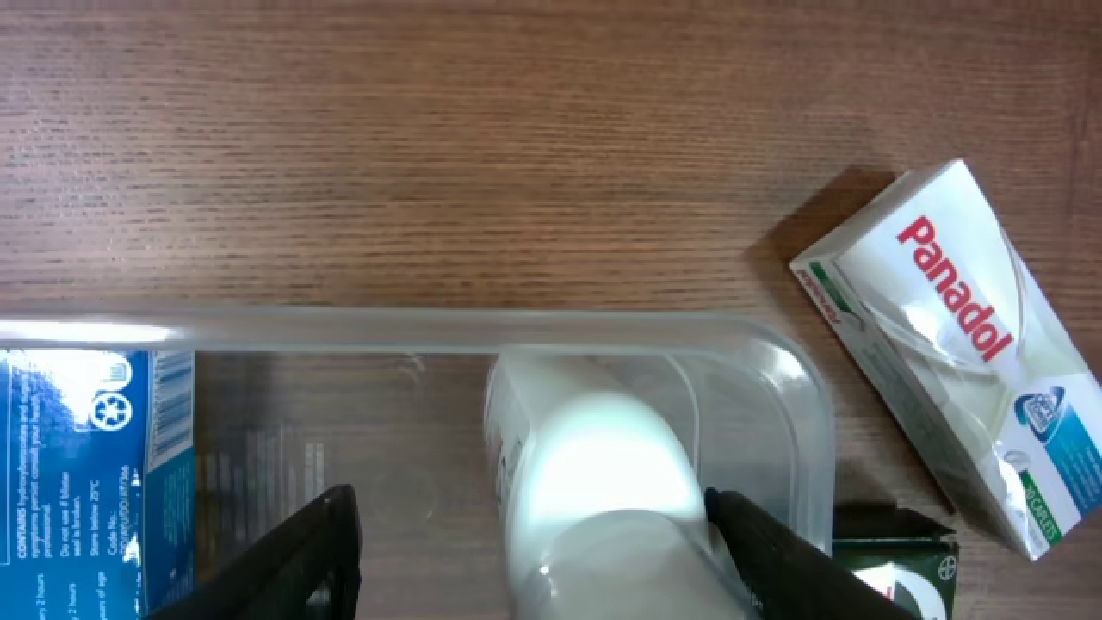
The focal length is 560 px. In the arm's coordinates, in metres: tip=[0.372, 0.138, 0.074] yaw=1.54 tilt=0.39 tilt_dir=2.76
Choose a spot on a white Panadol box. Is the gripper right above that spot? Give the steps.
White Panadol box: at (947, 345)
Spot straight below the gripper: (544, 513)
Gap right in the image ≈ 0.127 m
Gap up in the image ≈ 0.020 m
Image right, in the arm's axes = (cos(yaw), sin(yaw)) = (cos(1.54), sin(1.54)) = (0.031, 1.000)
Image up, in the arm's axes = (-sin(yaw), cos(yaw)) = (-1.000, 0.031)
Move = gap right × image right + gap up × image up = 0.127 × (0.031, 1.000) + 0.020 × (-1.000, 0.031) = (-0.016, 0.128) m
Target = tip + move = (0.372, 0.138) + (-0.016, 0.128) = (0.356, 0.266) m
Distance to move = √((-0.016)² + 0.128²) = 0.129 m
Lined up (within 0.02 m)? 0.129 ≥ 0.02, so no
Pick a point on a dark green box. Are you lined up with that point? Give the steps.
Dark green box: at (896, 560)
Spot straight below the gripper: (544, 513)
Gap right in the image ≈ 0.114 m
Gap up in the image ≈ -0.045 m
Image right, in the arm's axes = (cos(yaw), sin(yaw)) = (cos(1.54), sin(1.54)) = (0.031, 1.000)
Image up, in the arm's axes = (-sin(yaw), cos(yaw)) = (-1.000, 0.031)
Move = gap right × image right + gap up × image up = 0.114 × (0.031, 1.000) + (-0.045) × (-1.000, 0.031) = (0.049, 0.113) m
Target = tip + move = (0.372, 0.138) + (0.049, 0.113) = (0.421, 0.251) m
Distance to move = √(0.049² + 0.113²) = 0.123 m
Lined up (within 0.02 m)? 0.123 ≥ 0.02, so no
